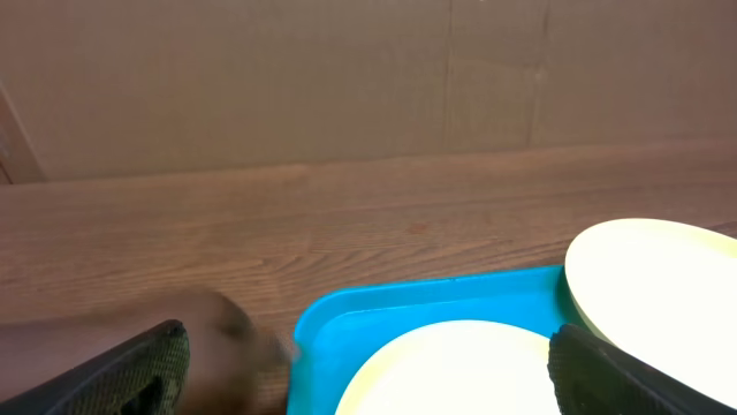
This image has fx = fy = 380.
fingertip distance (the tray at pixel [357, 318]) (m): 0.232
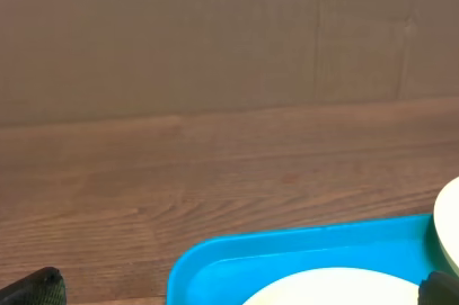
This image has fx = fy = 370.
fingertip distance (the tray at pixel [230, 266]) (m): 0.232
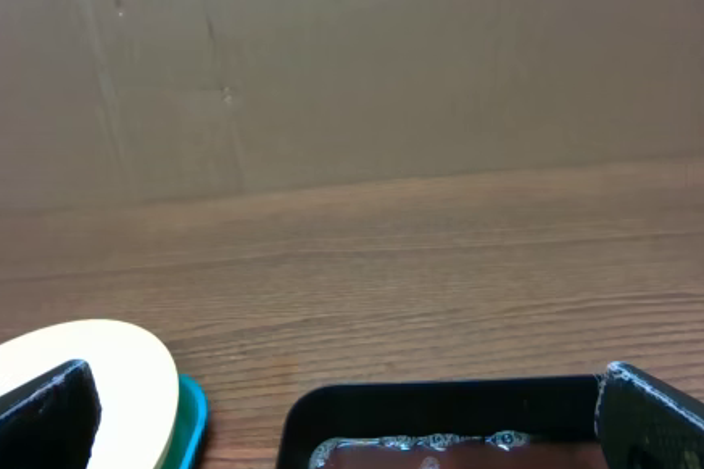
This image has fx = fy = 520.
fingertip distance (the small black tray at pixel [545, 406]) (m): 0.218
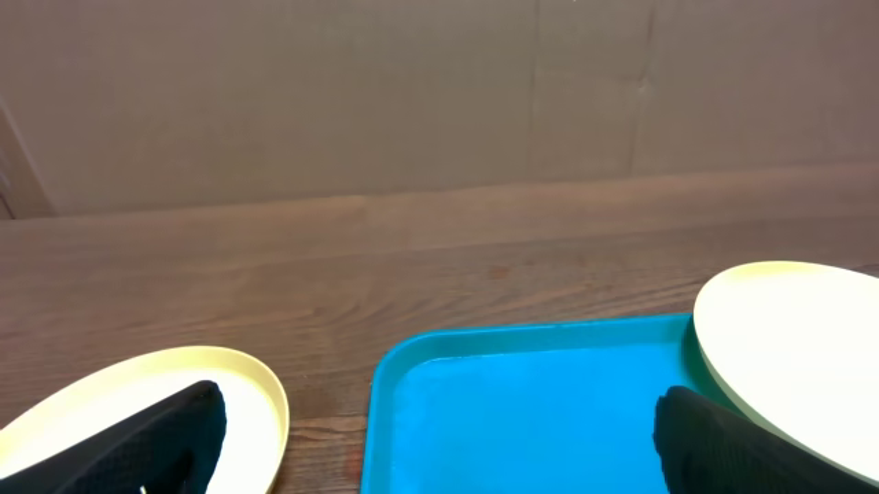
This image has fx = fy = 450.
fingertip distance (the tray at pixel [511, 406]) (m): 0.213
